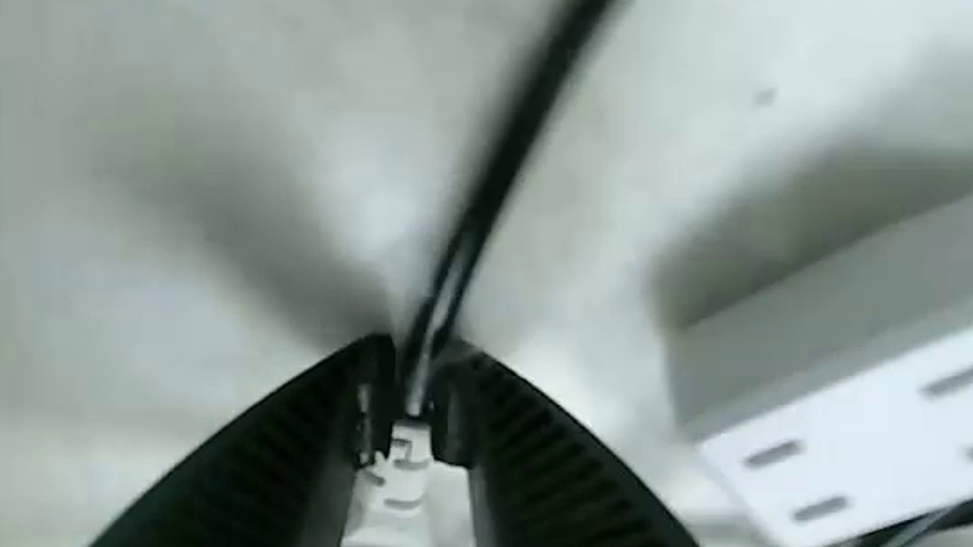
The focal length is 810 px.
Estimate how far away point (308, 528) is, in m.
0.094
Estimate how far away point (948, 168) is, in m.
0.099
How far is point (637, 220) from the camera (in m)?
0.105
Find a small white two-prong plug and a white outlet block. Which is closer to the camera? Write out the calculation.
Small white two-prong plug: at (392, 479), depth: about 12.9 cm
White outlet block: at (865, 407), depth: about 9.9 cm
Comparison: 9.9 < 12.9
Closer: white outlet block
